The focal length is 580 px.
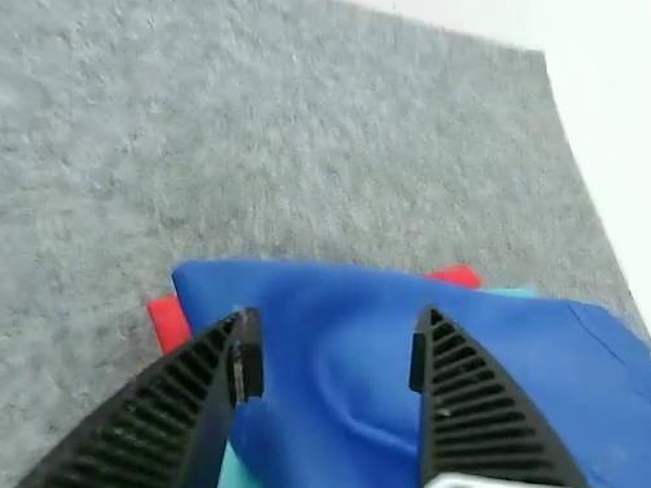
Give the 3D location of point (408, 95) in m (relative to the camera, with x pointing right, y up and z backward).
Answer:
(0.058, 0.104, -0.412)

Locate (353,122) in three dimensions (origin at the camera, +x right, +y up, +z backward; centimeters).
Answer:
(1.8, 7.7, -36.9)

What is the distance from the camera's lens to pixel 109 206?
0.254 meters

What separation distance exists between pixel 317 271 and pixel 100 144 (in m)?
0.124

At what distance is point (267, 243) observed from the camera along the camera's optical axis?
0.291m

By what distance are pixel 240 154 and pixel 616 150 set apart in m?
0.337

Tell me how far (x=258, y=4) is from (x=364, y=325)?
0.241 metres

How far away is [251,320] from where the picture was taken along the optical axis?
130 millimetres

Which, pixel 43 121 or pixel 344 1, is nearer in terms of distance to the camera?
pixel 43 121

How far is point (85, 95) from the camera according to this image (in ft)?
0.888

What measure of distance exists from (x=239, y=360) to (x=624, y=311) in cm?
39.2

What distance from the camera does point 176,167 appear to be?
0.923 feet

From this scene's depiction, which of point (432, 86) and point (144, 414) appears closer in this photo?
point (144, 414)

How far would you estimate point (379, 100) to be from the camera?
392mm

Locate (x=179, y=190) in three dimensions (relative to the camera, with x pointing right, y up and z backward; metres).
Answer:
(-0.071, 0.026, -0.277)

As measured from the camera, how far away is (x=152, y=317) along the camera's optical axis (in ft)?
0.789

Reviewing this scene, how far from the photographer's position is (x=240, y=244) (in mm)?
282

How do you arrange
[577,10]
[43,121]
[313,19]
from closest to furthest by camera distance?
1. [43,121]
2. [313,19]
3. [577,10]

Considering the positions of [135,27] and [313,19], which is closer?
[135,27]

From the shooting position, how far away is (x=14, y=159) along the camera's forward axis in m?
0.239

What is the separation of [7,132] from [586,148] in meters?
0.445

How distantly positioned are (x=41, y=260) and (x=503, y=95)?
1.248 ft

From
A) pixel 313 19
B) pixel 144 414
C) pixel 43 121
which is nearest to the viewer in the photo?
pixel 144 414
